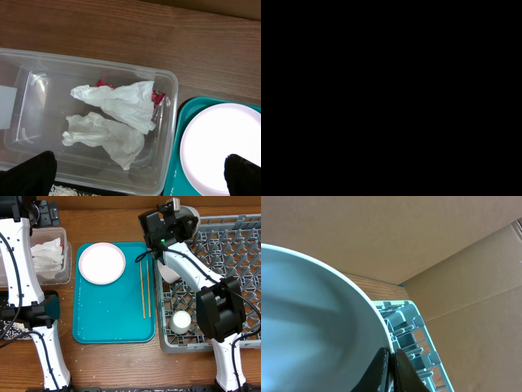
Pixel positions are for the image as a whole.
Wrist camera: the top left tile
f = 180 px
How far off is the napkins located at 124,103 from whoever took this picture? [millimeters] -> ~320 millimeters
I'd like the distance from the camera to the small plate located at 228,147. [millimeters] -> ~331 millimeters
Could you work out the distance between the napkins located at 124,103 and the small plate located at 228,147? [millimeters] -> ~218 millimeters
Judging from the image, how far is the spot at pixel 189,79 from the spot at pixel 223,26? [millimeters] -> ~135 millimeters
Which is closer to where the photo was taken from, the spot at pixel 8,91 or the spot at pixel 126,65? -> the spot at pixel 126,65
